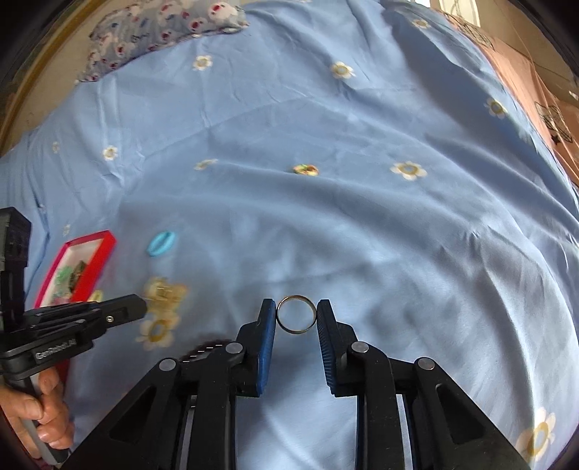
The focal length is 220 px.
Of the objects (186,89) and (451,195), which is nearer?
(451,195)

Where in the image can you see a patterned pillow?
[163,32]

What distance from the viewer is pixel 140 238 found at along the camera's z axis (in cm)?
28.0

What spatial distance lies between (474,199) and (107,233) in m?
0.511

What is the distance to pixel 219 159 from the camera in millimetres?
363

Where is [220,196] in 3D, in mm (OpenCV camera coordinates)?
(-95, -68, 272)

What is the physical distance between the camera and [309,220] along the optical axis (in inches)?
7.96

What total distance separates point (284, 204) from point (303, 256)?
0.227 ft

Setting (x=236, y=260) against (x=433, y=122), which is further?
(x=433, y=122)

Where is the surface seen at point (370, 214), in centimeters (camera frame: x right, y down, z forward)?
(6.7, -3.0, 18.5)

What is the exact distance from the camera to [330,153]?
0.971 ft

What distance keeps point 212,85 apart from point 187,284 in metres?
0.445

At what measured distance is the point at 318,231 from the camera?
0.193 meters

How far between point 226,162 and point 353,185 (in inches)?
9.00

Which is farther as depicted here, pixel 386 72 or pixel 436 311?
pixel 386 72

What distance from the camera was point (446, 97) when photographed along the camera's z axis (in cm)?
28.5

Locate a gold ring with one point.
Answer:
(296, 313)

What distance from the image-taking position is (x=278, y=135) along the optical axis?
1.170 ft

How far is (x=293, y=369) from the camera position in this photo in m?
0.117
